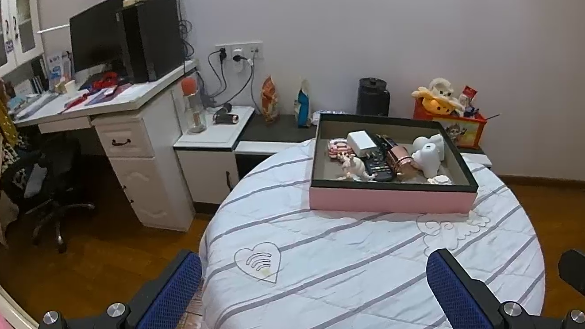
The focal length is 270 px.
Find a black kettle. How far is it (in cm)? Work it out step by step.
Pixel: (373, 96)
Edge pixels: (357, 95), (390, 97)
Size in the image = √((390 - 357)² + (97 - 95)²) = 33 px
Real size ≈ 14.9 cm
Depth = focal length · real size / size in the image = 270 · 14.9 / 33 = 121.9 cm
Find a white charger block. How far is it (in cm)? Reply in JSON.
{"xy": [361, 144], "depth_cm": 50.8}
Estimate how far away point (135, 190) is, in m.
1.106
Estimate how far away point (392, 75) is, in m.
1.244
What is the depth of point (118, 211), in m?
1.368
